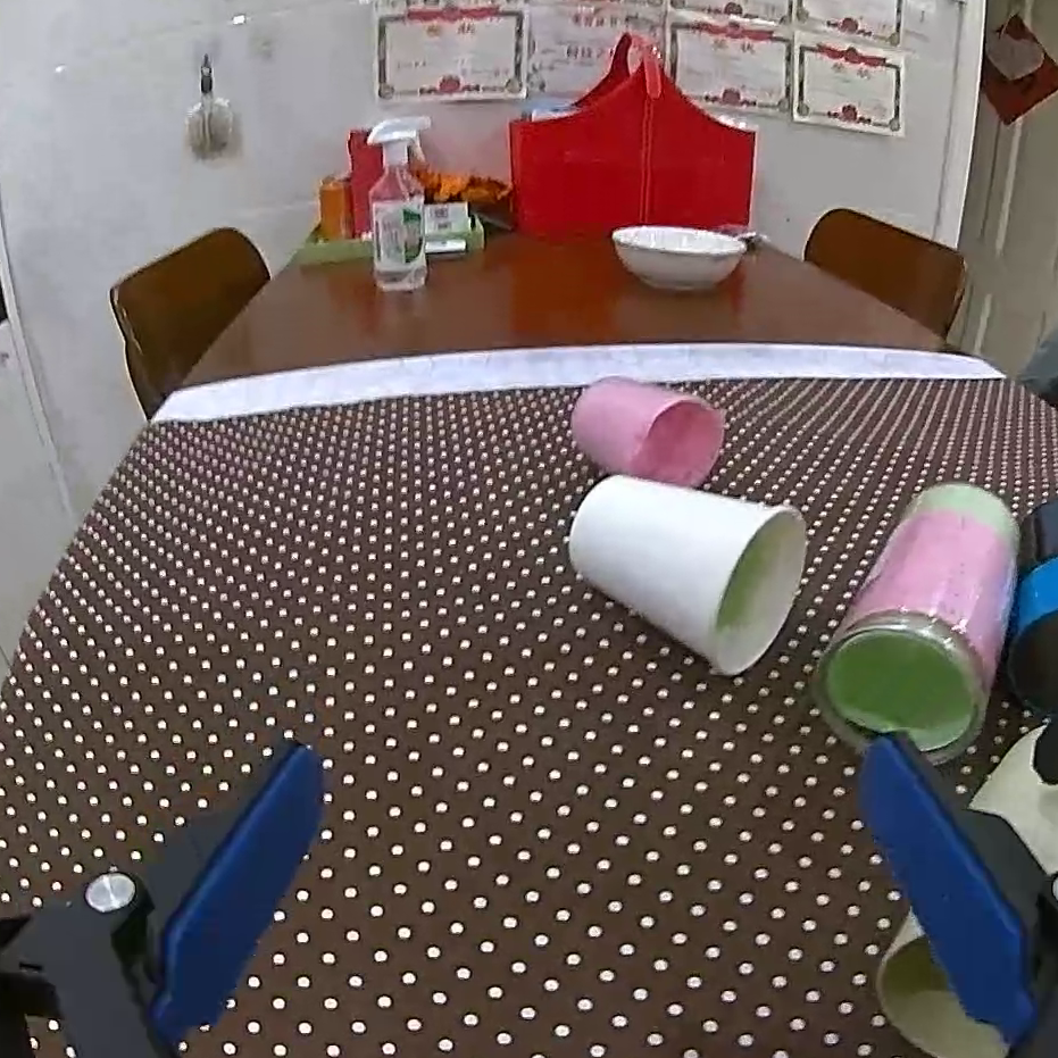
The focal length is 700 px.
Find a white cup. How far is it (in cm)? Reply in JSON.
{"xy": [711, 567], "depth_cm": 26.3}
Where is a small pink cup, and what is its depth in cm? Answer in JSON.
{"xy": [636, 428], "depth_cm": 38.1}
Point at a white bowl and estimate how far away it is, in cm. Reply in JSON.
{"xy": [661, 255], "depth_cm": 77.5}
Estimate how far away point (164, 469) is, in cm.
42.6
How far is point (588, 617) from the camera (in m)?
0.324
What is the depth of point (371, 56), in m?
0.995
